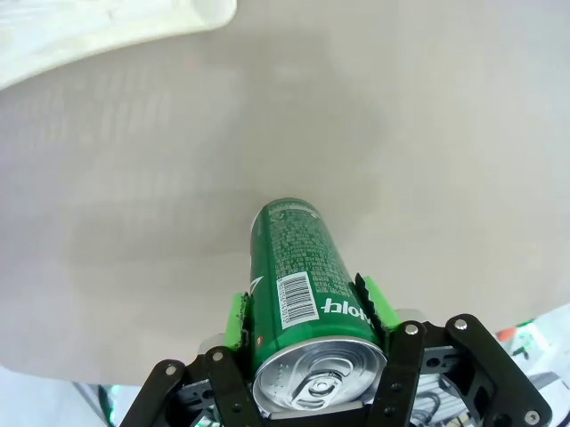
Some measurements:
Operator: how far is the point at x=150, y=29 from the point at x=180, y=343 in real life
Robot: Straight line: 26.0cm.
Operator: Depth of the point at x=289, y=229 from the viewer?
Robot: Its depth is about 16.7cm.
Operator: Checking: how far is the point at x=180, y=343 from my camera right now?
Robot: Somewhere near 27.6cm.
